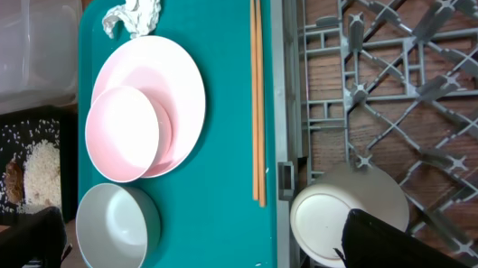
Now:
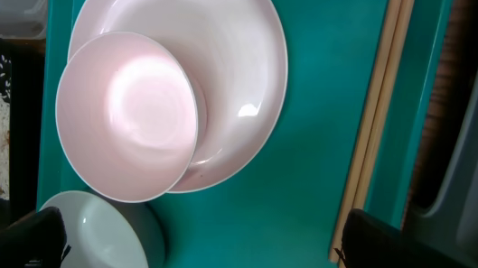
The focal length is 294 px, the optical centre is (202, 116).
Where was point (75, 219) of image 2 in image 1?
[104, 211]
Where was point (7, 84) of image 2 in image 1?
[56, 136]
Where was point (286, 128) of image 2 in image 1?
[215, 126]
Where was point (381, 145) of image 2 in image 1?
[263, 124]
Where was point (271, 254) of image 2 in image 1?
[221, 207]
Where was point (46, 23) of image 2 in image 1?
[77, 92]
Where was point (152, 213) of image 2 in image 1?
[149, 198]
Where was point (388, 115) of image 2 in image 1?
[263, 106]
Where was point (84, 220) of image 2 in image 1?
[110, 212]
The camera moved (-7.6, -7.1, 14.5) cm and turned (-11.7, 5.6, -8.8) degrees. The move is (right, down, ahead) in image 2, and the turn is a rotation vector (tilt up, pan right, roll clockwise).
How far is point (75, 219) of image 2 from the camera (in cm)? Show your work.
Same point in image 1: (104, 211)
Lens distortion: small
Without the rotation = (104, 211) rotated by (11.7, -5.6, 8.8) degrees = (66, 133)
Shift in y = 133 - 219 = -86 px
Pixels from centre = 133 - 116 = 17 px
Depth = (focal length * move down - pixels from centre * move ahead) / shift = (294 * (-7.1) - 17 * 14.5) / (-86) = (-2087.4 - 246.5) / (-86) = -2333.9 / (-86) = 27.1 cm
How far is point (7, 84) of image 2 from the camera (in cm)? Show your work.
Same point in image 1: (56, 136)
Lens distortion: small
Without the rotation = (56, 136) rotated by (11.7, -5.6, 8.8) degrees = (19, 49)
Shift in y = 49 - 84 = -35 px
Pixels from centre = 49 - 116 = -67 px
Depth = (focal length * move down - pixels from centre * move ahead) / shift = (294 * (-7.1) - (-67) * 14.5) / (-35) = (-2087.4 - (-971.5)) / (-35) = -1115.9 / (-35) = 31.9 cm
